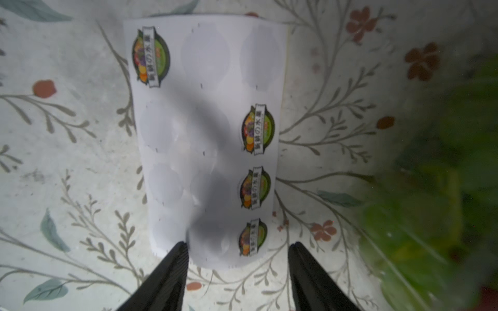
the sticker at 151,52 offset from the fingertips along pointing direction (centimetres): 2.2
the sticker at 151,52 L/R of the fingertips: left
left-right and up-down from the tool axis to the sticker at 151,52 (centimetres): left 3.9 and up 9.0
